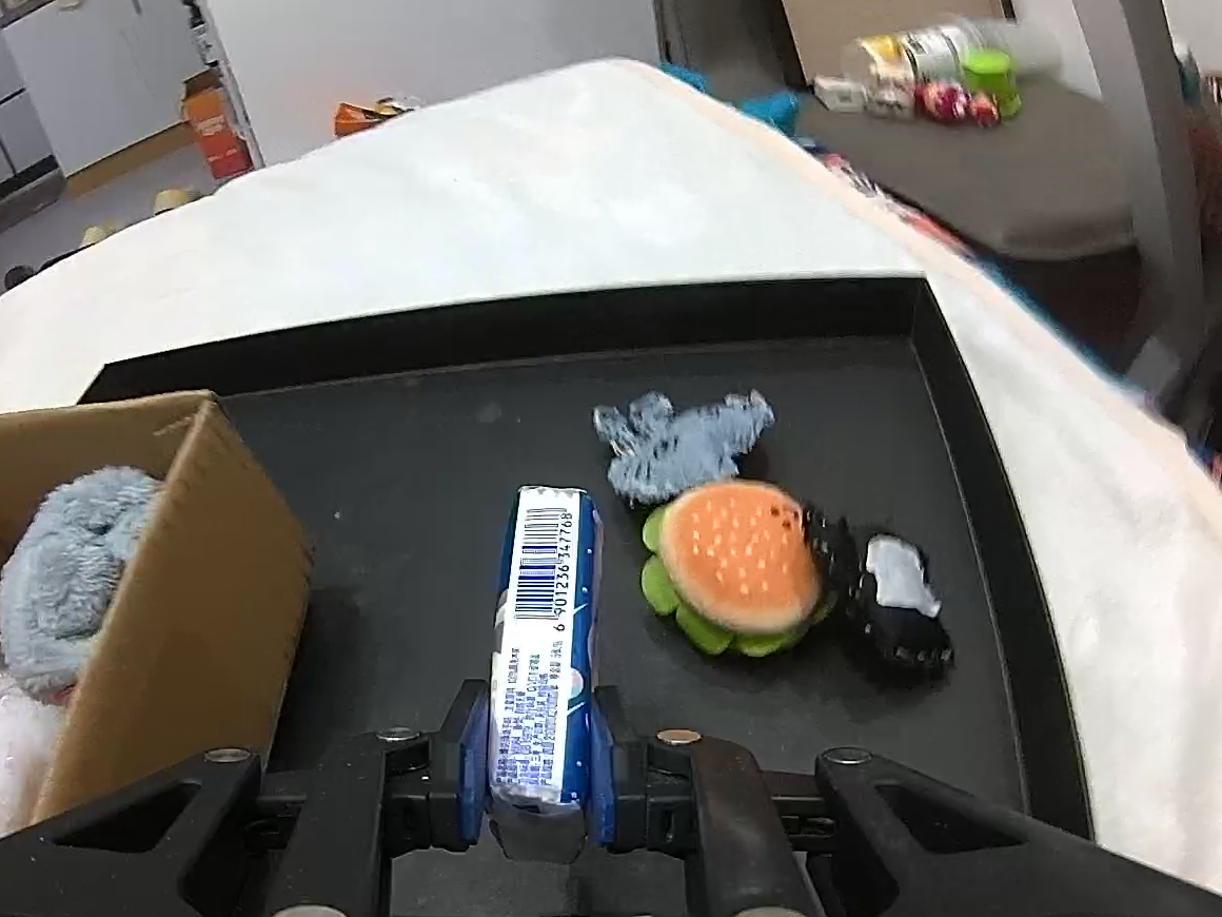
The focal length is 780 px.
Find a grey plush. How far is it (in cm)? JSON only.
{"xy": [680, 444], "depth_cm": 26.4}
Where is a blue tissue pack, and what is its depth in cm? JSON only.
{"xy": [548, 628], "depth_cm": 13.2}
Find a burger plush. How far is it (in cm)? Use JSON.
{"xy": [737, 581], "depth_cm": 22.2}
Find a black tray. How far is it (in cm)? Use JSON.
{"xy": [998, 495], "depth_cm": 22.5}
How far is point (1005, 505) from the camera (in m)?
0.220
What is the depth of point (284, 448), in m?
0.341
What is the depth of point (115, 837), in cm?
7.2
